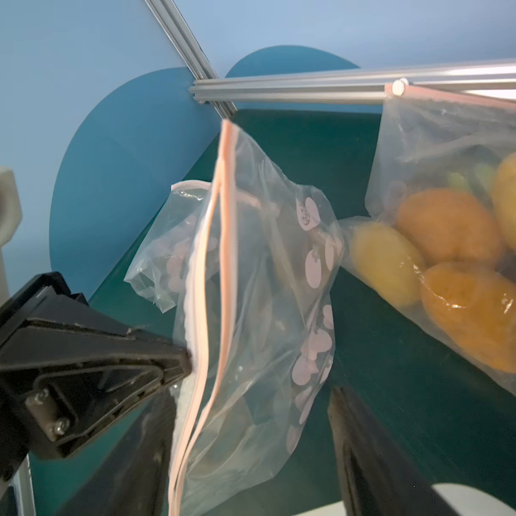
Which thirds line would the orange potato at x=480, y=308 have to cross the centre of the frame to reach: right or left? left
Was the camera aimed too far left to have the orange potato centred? yes
